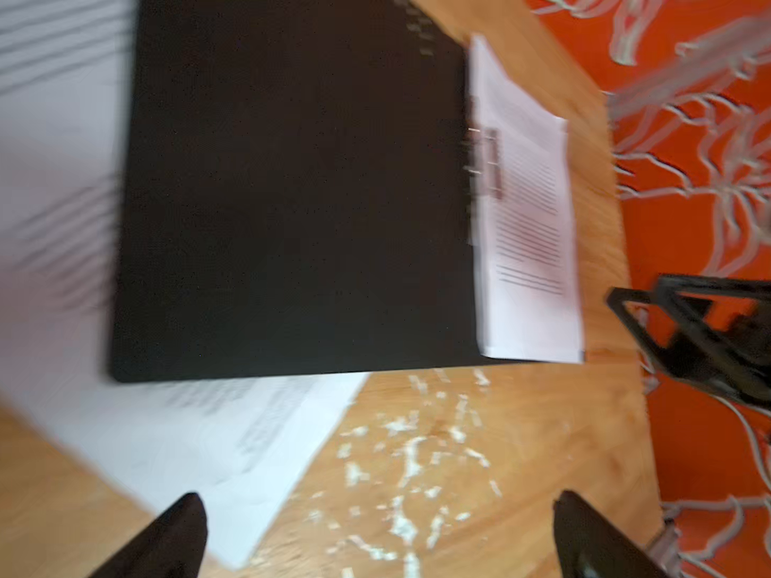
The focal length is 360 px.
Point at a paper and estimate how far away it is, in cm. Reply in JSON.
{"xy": [526, 250], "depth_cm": 39.4}
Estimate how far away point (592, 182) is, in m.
0.57
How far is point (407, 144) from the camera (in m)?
0.30
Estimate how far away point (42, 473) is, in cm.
13.9
